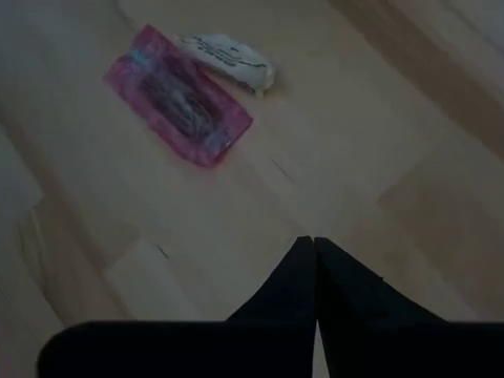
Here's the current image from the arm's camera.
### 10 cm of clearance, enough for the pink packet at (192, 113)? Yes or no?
yes

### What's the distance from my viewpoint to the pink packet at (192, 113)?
238 mm

